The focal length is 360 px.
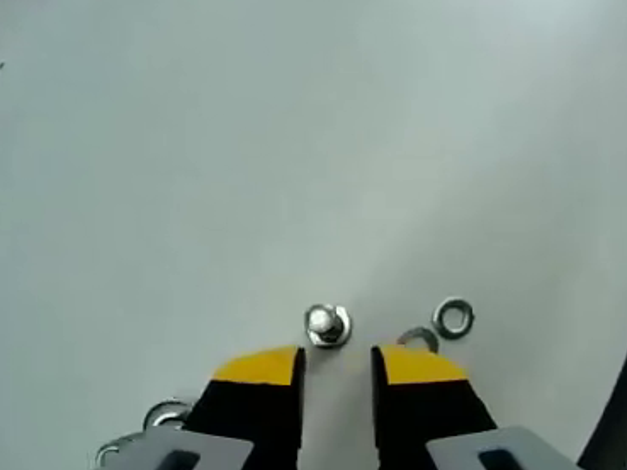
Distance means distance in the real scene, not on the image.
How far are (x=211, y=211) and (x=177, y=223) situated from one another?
0.066 feet

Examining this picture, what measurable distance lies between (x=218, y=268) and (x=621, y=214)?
0.232m

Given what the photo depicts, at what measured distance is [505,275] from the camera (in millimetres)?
159

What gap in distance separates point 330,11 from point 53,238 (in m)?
0.248

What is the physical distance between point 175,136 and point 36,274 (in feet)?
0.428

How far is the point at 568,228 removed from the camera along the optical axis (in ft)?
0.530

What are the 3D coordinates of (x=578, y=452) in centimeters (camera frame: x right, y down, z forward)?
(13.3, 12.0, 12.4)

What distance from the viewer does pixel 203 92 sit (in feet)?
0.689

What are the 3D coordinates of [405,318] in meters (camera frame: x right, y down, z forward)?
(0.041, 0.039, 0.158)

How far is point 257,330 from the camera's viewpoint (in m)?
0.163

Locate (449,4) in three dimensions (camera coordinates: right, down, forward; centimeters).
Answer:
(10.4, -17.5, 22.1)

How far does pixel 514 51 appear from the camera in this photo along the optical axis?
202 mm

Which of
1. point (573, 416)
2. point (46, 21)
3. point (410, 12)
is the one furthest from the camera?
point (46, 21)

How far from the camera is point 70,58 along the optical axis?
0.243 metres

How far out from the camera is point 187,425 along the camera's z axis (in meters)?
0.074

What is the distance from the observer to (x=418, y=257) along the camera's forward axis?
0.166m

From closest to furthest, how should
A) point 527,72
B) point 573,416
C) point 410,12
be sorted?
point 573,416
point 527,72
point 410,12

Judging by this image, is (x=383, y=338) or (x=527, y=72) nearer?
(x=383, y=338)

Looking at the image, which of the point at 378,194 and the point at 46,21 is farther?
the point at 46,21

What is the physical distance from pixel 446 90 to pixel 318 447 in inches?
8.09

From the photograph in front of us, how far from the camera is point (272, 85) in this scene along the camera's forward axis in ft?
0.676

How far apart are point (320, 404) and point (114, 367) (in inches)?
4.22
